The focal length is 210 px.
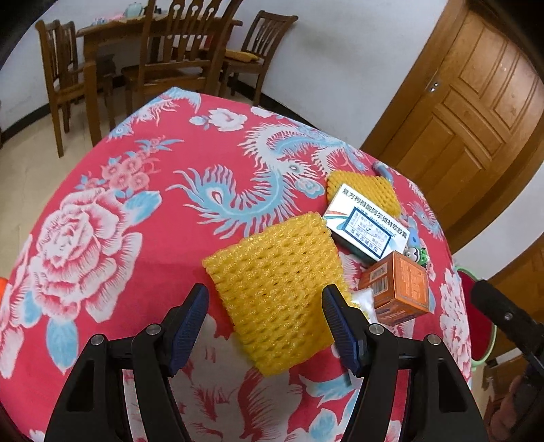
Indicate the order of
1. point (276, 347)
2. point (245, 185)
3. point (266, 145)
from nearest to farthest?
point (276, 347) < point (245, 185) < point (266, 145)

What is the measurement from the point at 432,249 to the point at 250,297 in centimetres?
31.3

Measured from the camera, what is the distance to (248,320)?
0.111 meters

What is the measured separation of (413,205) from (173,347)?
406 millimetres

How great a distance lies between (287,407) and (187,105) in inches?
14.76

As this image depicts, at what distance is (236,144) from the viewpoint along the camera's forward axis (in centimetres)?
23.5

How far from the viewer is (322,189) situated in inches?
9.27

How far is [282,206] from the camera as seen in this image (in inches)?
7.77

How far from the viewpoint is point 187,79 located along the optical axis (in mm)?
715

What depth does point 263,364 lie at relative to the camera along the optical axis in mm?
106

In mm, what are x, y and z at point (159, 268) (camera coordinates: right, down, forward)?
(-74, 24, 129)

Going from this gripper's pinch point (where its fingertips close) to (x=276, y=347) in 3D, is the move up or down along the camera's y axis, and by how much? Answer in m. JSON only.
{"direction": "down", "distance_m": 0.031}

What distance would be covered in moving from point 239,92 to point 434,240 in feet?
6.732

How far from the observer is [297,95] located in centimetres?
137.3

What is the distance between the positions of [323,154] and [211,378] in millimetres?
301

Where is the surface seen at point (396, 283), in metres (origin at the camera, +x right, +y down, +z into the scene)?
(0.094, 0.037, 0.129)

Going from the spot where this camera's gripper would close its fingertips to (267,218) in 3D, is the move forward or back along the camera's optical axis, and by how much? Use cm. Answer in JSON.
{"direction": "forward", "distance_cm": 5.2}

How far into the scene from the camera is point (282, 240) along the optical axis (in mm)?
123

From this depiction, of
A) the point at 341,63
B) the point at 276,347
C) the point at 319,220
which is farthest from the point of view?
the point at 341,63

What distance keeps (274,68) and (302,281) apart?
1.863 metres

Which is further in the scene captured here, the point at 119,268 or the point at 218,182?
the point at 218,182

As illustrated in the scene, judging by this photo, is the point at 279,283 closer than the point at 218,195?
Yes

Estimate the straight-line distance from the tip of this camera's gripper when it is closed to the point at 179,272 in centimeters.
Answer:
6.0

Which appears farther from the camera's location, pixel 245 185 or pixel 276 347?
pixel 245 185

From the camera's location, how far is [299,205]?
0.206 meters

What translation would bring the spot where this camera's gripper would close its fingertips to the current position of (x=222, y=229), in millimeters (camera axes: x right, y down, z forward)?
(-34, -37, 32)

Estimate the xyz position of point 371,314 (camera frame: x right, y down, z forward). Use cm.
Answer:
(7.4, 5.8, 12.9)
